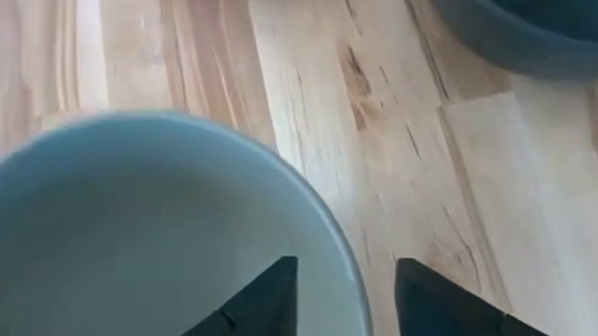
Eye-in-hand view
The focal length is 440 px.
Seen in the photo, is the black bowl at [563, 18] positioned left or right of the white bowl at [110, 234]?
A. left
B. right
-> B
Where is the white bowl at [110, 234] vertically in the frame compared to the black bowl at [563, 18], up or down?
A. down
B. up
-> A
depth check: moving the white bowl at [110, 234] to the black bowl at [563, 18], does it go closer to the camera or farther from it?
A. closer
B. farther
-> B
